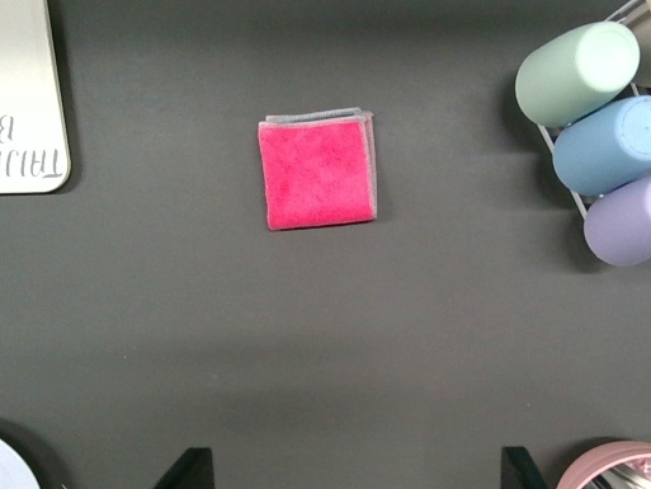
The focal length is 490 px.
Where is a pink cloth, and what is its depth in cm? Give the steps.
Position in the image: (319, 161)
Endpoints: (313, 114), (324, 225)
Size in the image = sqrt((324 - 313)^2 + (225 - 114)^2) = 112 px
Real size ≈ 12.1 cm
Depth = focal length * real size / size in the image = 490 * 12.1 / 112 = 52.9 cm
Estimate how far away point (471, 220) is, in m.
0.56
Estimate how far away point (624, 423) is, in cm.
59.5
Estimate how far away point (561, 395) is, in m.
0.59
